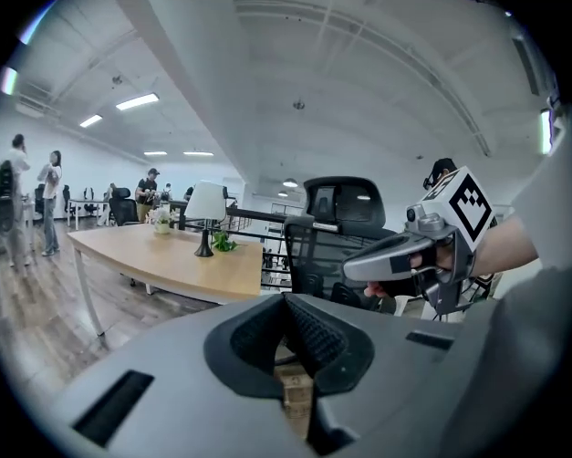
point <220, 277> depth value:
48 centimeters
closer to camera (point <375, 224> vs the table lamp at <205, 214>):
point <375, 224>
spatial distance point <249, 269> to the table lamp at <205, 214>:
32 centimeters
